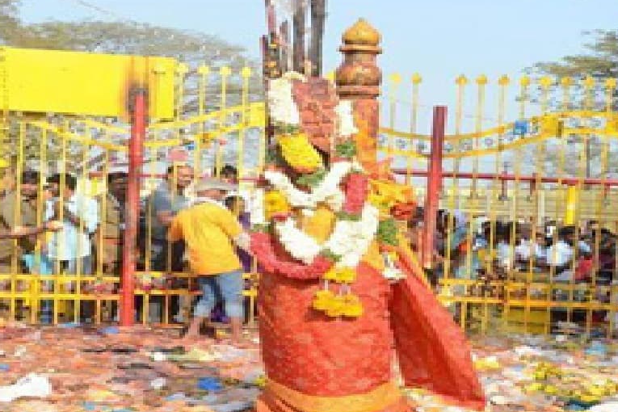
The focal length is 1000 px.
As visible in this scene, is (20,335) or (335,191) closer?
(335,191)

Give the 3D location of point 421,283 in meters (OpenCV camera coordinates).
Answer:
(0.65, 0.45, 5.74)

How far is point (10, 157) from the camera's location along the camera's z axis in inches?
461

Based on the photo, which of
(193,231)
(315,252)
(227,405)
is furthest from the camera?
(193,231)

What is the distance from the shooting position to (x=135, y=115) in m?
9.78

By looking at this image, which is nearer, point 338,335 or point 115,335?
point 338,335

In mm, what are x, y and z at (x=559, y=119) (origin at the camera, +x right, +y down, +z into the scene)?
(2388, -820, 9414)

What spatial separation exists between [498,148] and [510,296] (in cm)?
151

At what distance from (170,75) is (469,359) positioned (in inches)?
210

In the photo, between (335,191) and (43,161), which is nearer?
(335,191)

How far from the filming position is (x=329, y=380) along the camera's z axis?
5.33 meters

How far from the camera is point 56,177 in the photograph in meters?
11.1

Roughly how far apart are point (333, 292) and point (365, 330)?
0.93 ft

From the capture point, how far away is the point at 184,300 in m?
10.2

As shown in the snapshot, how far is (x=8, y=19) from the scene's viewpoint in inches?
1071

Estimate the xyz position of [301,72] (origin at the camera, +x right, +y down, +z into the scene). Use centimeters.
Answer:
(-4, -78, 581)

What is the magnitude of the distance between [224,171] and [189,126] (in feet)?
4.20

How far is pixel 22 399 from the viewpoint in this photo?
22.4ft

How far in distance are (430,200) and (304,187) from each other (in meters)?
4.47

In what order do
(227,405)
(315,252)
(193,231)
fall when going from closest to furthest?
(315,252), (227,405), (193,231)

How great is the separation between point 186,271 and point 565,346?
151 inches

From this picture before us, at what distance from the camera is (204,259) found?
8893 millimetres

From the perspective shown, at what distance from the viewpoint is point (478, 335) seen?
9.90 metres
